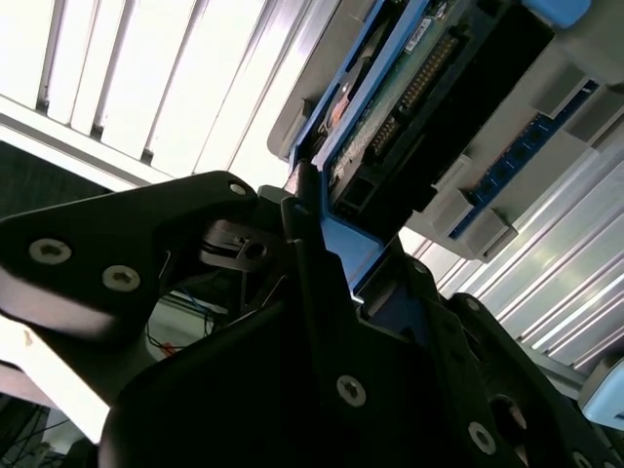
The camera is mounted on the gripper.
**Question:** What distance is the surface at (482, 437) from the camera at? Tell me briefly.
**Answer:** 0.068 m, roughly.

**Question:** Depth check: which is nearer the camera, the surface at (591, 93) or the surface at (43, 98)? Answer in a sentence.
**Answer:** The surface at (591, 93) is nearer.

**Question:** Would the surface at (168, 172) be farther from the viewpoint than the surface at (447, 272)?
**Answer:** No

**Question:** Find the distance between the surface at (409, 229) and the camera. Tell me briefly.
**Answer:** About 0.329 m from the camera.

